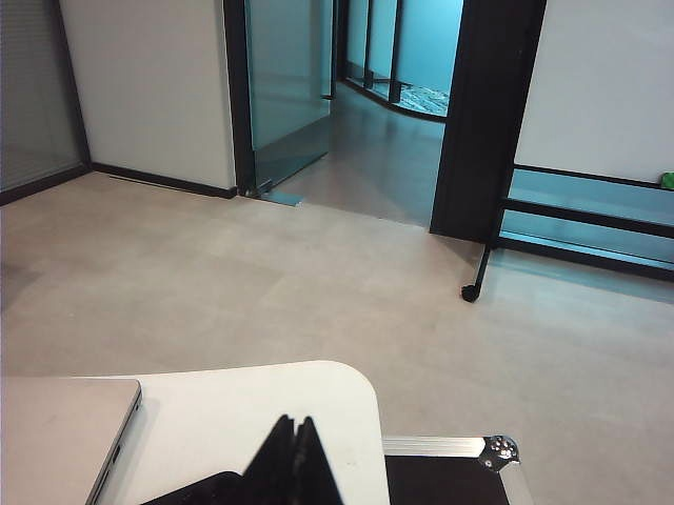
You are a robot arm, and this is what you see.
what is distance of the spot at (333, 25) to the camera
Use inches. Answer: 121.3 in
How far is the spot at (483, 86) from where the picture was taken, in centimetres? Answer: 191.2 cm
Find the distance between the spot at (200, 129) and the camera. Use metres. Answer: 2.437 m
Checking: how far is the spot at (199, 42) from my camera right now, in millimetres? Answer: 2223 mm
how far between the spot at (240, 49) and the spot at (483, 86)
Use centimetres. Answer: 110.8 cm
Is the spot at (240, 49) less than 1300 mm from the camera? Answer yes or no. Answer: no
